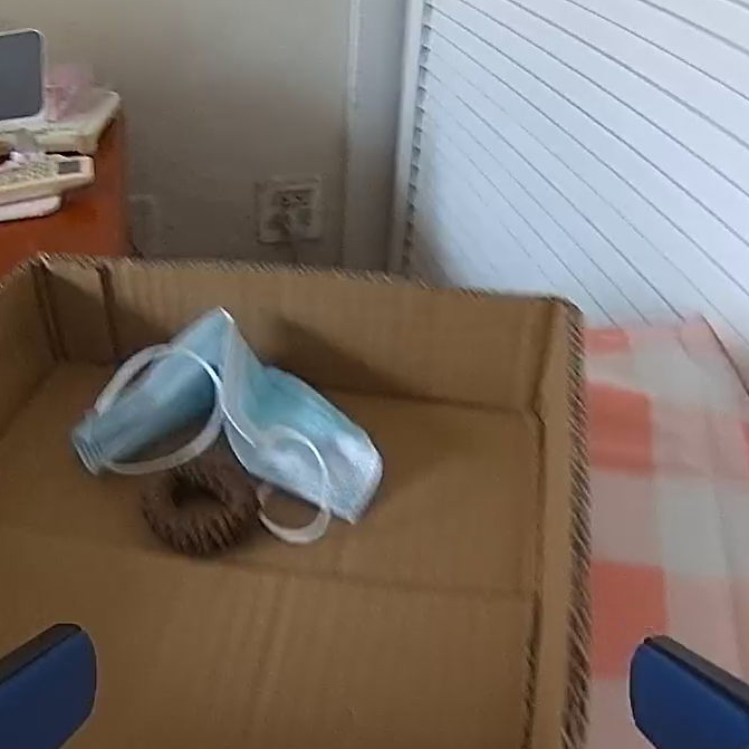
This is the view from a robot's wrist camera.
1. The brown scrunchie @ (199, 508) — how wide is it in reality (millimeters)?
It measures about 42mm.
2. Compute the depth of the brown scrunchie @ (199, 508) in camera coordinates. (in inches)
It's about 12.5in away.
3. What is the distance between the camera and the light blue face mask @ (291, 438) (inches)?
Depth: 13.3in.
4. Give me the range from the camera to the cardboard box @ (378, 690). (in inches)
10.5in from the camera.
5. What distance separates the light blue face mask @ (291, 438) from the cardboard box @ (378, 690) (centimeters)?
About 11.4cm.
